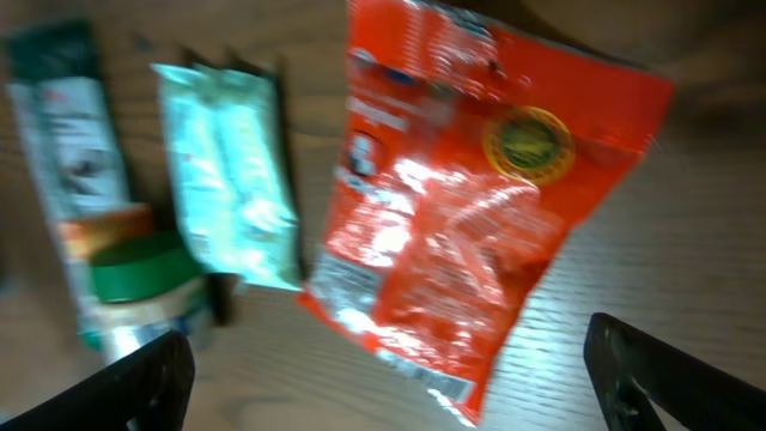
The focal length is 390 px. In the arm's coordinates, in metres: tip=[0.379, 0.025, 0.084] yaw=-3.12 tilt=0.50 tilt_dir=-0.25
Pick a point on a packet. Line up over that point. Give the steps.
Packet: at (237, 220)
Where the gripper would land: (460, 260)
Gap right in the image ≈ -0.131 m
Gap up in the image ≈ -0.006 m, ignoring height (the point only appears above the landing spot because of the viewpoint)
Image right, in the arm's axes = (cos(yaw), sin(yaw)) = (cos(-3.12), sin(-3.12)) = (-1.000, -0.022)
Image up, in the arm's axes = (-sin(yaw), cos(yaw)) = (0.022, -1.000)
Move = gap right · image right + gap up · image up = -0.131 · (-1.000, -0.022) + (-0.006) · (0.022, -1.000) = (0.131, 0.009) m
Goal = tip + move = (0.379, 0.025) + (0.131, 0.009) = (0.510, 0.034) m
Length of the move = √(0.131² + 0.009²) = 0.131 m
Lined up before the move (within 0.02 m)? 0.131 ≥ 0.02, so no
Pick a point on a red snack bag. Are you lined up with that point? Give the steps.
Red snack bag: at (504, 126)
Where the gripper would land: (460, 260)
Gap right in the image ≈ 0.011 m
Gap up in the image ≈ 0.051 m
Image right, in the arm's axes = (cos(yaw), sin(yaw)) = (cos(-3.12), sin(-3.12)) = (-1.000, -0.022)
Image up, in the arm's axes = (-sin(yaw), cos(yaw)) = (0.022, -1.000)
Move = gap right · image right + gap up · image up = 0.011 · (-1.000, -0.022) + 0.051 · (0.022, -1.000) = (-0.010, -0.051) m
Goal = tip + move = (0.379, 0.025) + (-0.010, -0.051) = (0.369, -0.026) m
Length of the move = √((-0.010)² + (-0.051)²) = 0.052 m
Lined up (within 0.02 m)? 0.052 ≥ 0.02, so no
